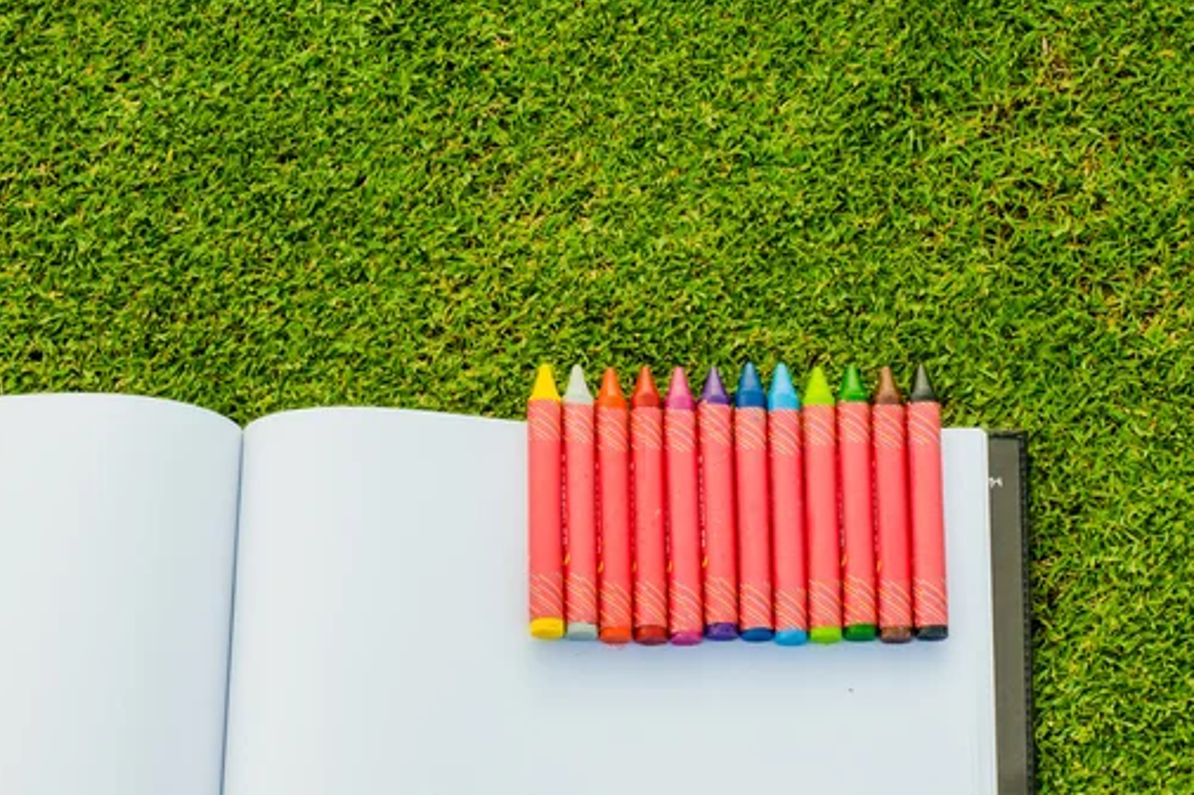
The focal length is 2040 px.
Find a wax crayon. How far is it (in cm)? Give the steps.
Location: (928, 509)
Opposite edges: (920, 365), (932, 640)
Size in pixels = sqrt((932 - 920)**2 + (640 - 365)**2) = 275 px
Real size ~ 8.9 cm
Distance from the camera = focal length * real size / size in pixels = 2040 * 8.9 / 275 = 66.0 cm
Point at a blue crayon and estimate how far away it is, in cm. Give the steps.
Location: (753, 507)
Opposite edges: (748, 363), (757, 640)
Size in pixels = sqrt((757 - 748)**2 + (640 - 363)**2) = 277 px
Real size ~ 9.1 cm
Distance from the camera = focal length * real size / size in pixels = 2040 * 9.1 / 277 = 67.0 cm
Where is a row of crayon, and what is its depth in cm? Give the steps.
Location: (736, 512)
Opposite edges: (533, 507), (939, 516)
Size in pixels = sqrt((939 - 533)**2 + (516 - 507)**2) = 406 px
Real size ~ 13.3 cm
Distance from the camera = focal length * real size / size in pixels = 2040 * 13.3 / 406 = 66.8 cm
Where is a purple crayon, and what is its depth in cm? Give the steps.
Location: (717, 512)
Opposite edges: (715, 370), (722, 640)
Size in pixels = sqrt((722 - 715)**2 + (640 - 370)**2) = 270 px
Real size ~ 8.8 cm
Distance from the camera = focal length * real size / size in pixels = 2040 * 8.8 / 270 = 66.5 cm
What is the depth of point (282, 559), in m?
0.65
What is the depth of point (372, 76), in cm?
77.0
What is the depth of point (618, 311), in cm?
74.9
